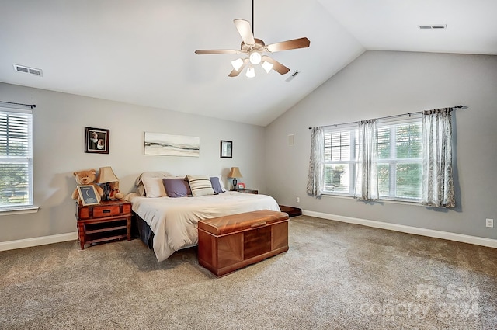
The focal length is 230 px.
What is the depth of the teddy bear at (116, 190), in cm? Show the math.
Opposite edges: (116, 181), (116, 199)
Actual size: about 30.8 cm
Size in the image = 199 - 181 = 18 px
Depth = focal length * actual size / size in the image = 230 * 30.8 / 18 = 393.6 cm
